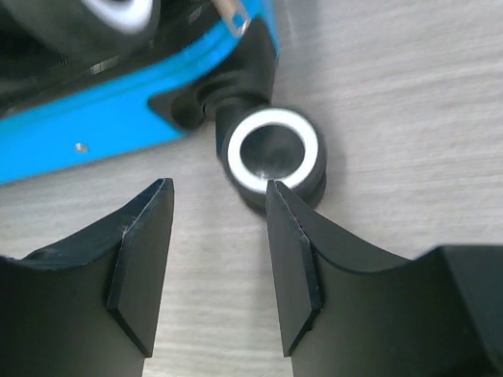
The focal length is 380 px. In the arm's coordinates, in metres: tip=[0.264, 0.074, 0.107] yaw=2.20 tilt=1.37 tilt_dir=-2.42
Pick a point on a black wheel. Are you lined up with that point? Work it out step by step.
Black wheel: pixel (273, 143)
Going straight down, the gripper lands at: (283, 239)
Offset right in the picture: about 0.012 m (as if seen from straight overhead; perspective puts the point's pixel left of the landing spot)
Offset up in the picture: about 0.038 m
Picture right, in the arm's axes = (cos(yaw), sin(yaw)) = (cos(2.20), sin(2.20)) = (-0.589, 0.808)
Picture up, in the arm's axes = (-sin(yaw), cos(yaw)) = (-0.808, -0.589)
Move = offset right * picture right + offset up * picture up = 0.012 * (-0.589, 0.808) + 0.038 * (-0.808, -0.589) = (-0.038, -0.013) m
New position = tip + move = (0.264, 0.074) + (-0.038, -0.013) = (0.226, 0.061) m
Length of the move = sqrt((-0.038)^2 + (-0.013)^2) = 0.040 m
Lined up (within 0.02 m)? 0.040 >= 0.02, so no
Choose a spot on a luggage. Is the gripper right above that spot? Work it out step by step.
Luggage: pixel (83, 84)
Going straight down, the gripper lands at: (283, 239)
Offset right in the picture: about -0.060 m
Offset up in the picture: about 0.055 m
Picture right, in the arm's axes = (cos(yaw), sin(yaw)) = (cos(2.20), sin(2.20)) = (-0.589, 0.808)
Picture up, in the arm's axes = (-sin(yaw), cos(yaw)) = (-0.808, -0.589)
Move = offset right * picture right + offset up * picture up = -0.060 * (-0.589, 0.808) + 0.055 * (-0.808, -0.589) = (-0.009, -0.081) m
New position = tip + move = (0.264, 0.074) + (-0.009, -0.081) = (0.255, -0.007) m
Length of the move = sqrt((-0.009)^2 + (-0.081)^2) = 0.081 m
Lined up (within 0.02 m)? 0.081 >= 0.02, so no
